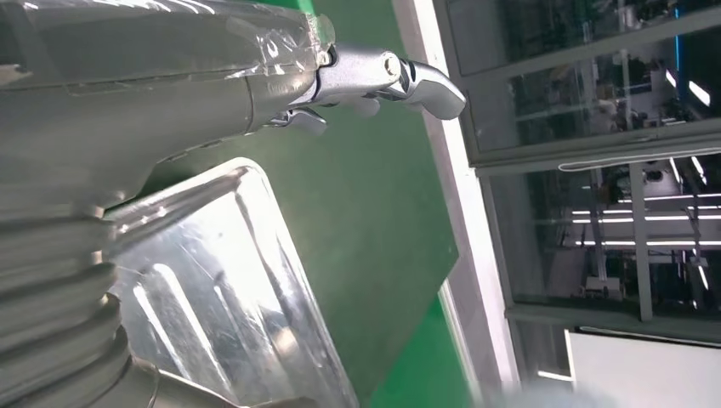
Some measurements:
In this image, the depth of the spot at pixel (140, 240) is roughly 22 cm.
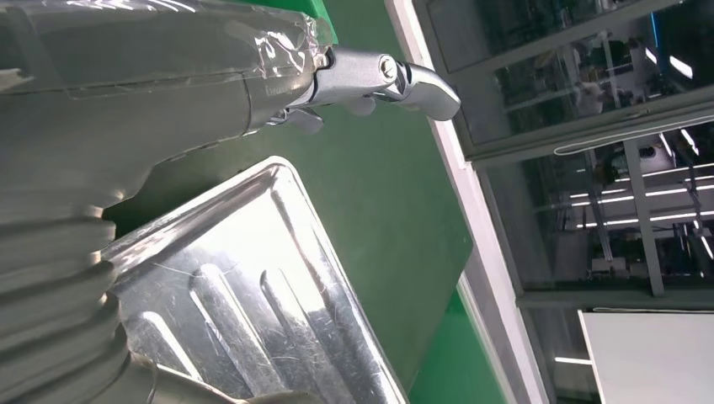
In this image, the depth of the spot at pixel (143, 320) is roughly 19 cm.
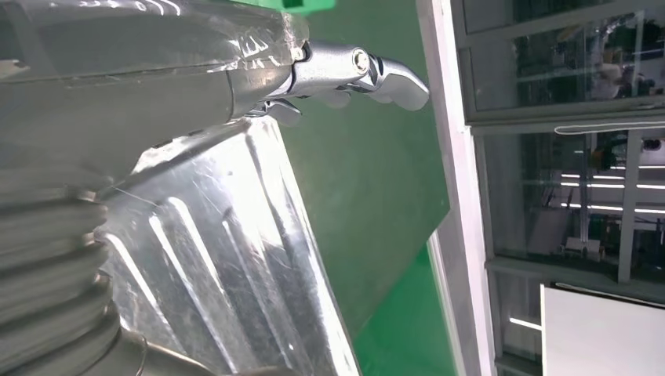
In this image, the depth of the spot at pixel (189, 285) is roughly 24 cm.
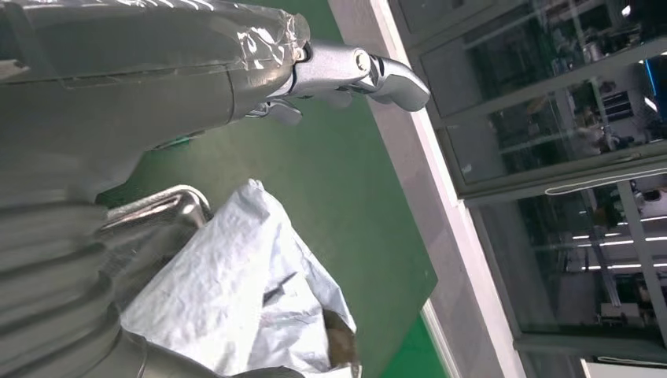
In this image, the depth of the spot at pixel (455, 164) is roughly 257 cm.
